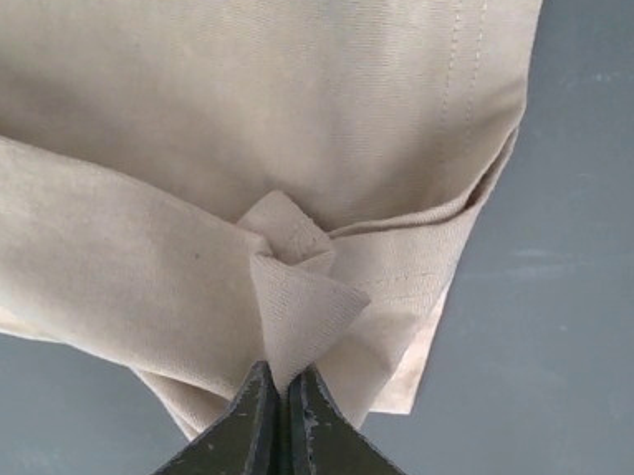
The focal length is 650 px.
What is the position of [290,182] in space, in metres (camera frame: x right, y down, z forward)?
(-0.008, -0.016, 0.196)

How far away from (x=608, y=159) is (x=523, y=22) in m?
0.048

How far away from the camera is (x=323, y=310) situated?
14.4 centimetres

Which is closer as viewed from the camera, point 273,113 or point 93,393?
point 273,113

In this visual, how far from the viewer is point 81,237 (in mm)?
194

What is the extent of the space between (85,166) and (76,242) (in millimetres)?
24

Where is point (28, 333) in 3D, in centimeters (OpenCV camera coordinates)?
(-10.6, 3.5, 23.4)

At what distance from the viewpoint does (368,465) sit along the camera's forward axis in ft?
0.278

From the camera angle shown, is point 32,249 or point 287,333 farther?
point 32,249

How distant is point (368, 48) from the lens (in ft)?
0.573

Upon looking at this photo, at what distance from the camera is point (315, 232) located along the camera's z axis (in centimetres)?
19.6

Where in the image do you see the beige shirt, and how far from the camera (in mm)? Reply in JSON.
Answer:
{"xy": [187, 83], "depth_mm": 183}

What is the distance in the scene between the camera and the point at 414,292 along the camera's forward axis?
20.2 centimetres

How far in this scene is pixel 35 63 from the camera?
18.3 cm

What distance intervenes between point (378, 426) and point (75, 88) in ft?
0.526

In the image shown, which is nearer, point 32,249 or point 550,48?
point 550,48

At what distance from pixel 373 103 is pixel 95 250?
9.3cm

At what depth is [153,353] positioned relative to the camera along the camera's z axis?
0.647 feet
